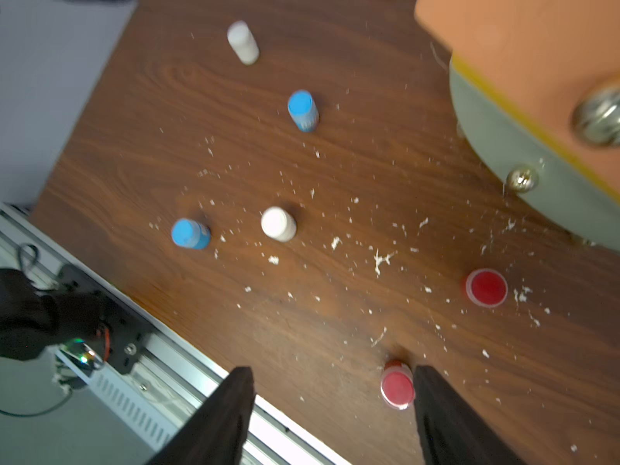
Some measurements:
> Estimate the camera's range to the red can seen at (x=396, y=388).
247 millimeters
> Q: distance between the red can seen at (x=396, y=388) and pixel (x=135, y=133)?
549 millimeters
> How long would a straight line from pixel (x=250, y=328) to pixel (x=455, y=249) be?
266 millimeters
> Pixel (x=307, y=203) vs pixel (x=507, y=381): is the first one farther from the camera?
yes
